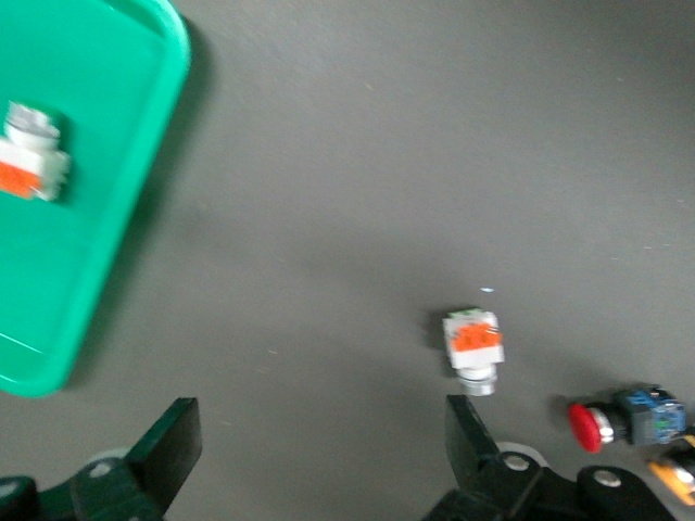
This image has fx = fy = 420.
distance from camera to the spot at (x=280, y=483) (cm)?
39.7 centimeters
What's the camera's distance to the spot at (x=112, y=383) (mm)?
370 millimeters
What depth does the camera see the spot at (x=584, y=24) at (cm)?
27.6 centimeters
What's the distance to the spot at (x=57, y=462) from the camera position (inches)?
15.7 inches
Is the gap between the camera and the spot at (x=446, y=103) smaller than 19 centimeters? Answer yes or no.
no
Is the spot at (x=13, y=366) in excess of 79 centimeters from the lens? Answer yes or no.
no
